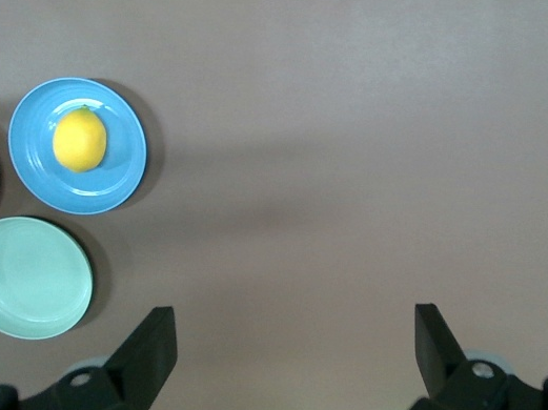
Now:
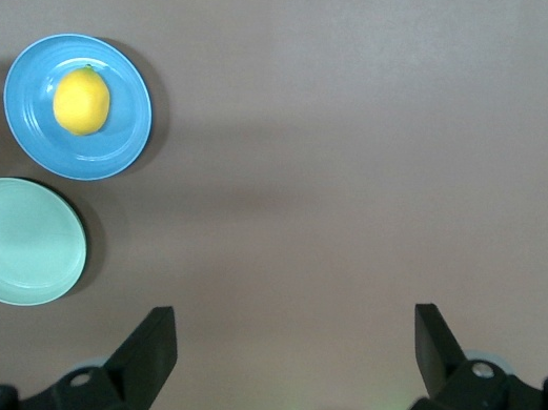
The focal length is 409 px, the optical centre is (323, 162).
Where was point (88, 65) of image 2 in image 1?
[85, 105]
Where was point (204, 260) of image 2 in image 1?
[206, 285]
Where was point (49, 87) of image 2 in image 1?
[49, 129]
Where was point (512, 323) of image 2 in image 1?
[517, 331]
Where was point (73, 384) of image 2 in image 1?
on the gripper
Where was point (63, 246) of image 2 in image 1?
[70, 279]
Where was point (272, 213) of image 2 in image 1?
[269, 235]
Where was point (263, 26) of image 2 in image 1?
[247, 56]
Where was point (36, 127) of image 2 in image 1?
[40, 167]
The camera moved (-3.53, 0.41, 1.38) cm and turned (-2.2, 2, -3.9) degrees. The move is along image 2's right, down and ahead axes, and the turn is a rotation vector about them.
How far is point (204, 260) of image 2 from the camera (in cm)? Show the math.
In image 1: (206, 285)
Lens distortion: small
With the camera's turn undone = (206, 285) rotated by (2.2, -2, 3.9) degrees = (184, 261)
Shift in x = 184 - 204 = -20 px
Pixels from centre = 184 - 323 = -139 px
Depth = (focal length * move right - pixels from centre * move ahead) / shift = (409 * (-3.53) - (-139) * 1.38) / (-20) = (-1443.77 - (-191.82)) / (-20) = -1251.95 / (-20) = 62.6 cm
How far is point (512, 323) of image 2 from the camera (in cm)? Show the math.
In image 1: (517, 331)
Lens distortion: small
With the camera's turn undone = (517, 331) rotated by (2.2, -2, 3.9) degrees = (486, 322)
Shift in x = 486 - 512 = -26 px
Pixels from centre = 486 - 323 = 163 px
Depth = (focal length * move right - pixels from centre * move ahead) / shift = (409 * (-3.53) - 163 * 1.38) / (-26) = (-1443.77 - 224.94) / (-26) = -1668.71 / (-26) = 64.2 cm
